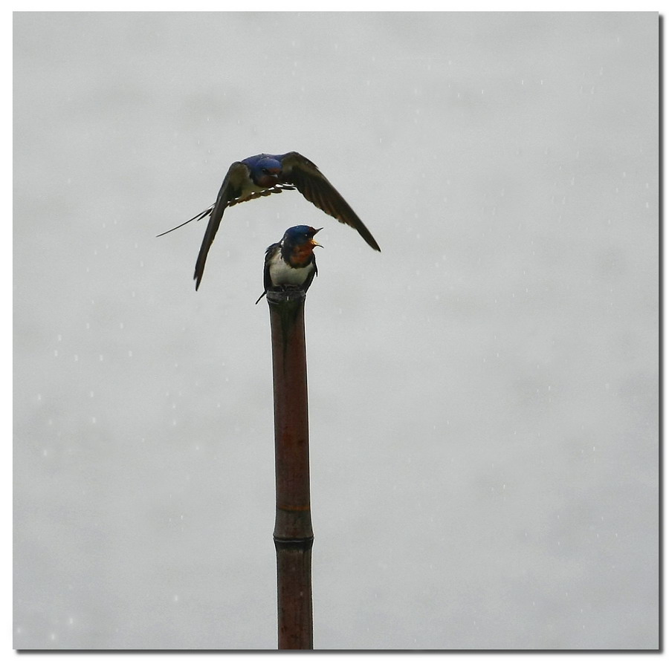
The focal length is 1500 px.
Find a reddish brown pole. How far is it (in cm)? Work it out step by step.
Pixel: (291, 469)
Edges: (288, 291), (296, 648)
Size in the image = sqrt((296 - 288)^2 + (648 - 291)^2) = 357 px
Real size: about 32.0 cm
Distance from the camera = focal length * real size / size in the image = 1500 * 32.0 / 357 = 134.5 cm
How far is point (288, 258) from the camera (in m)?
1.343
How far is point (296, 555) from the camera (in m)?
1.354
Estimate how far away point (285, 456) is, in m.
1.343
